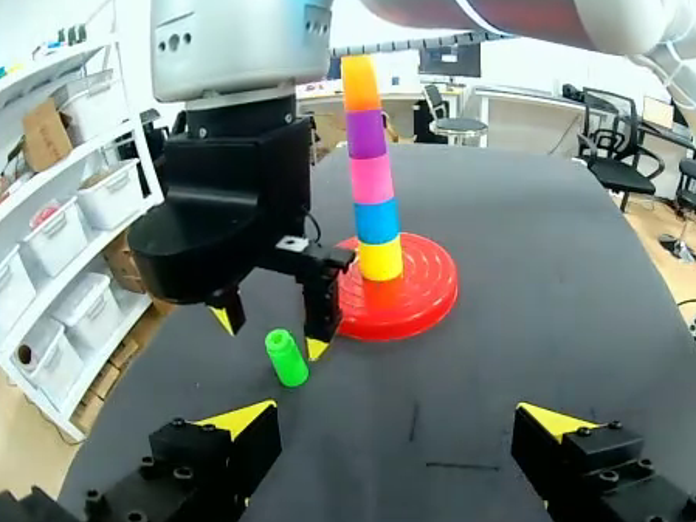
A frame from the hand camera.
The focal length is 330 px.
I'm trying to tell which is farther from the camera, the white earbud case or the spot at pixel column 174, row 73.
I don't see the white earbud case anywhere in the frame.
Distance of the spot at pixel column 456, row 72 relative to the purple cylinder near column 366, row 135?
about 2.335 m
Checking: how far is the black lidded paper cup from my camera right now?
I can't see the black lidded paper cup here.
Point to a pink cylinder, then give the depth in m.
column 369, row 178, 0.301 m
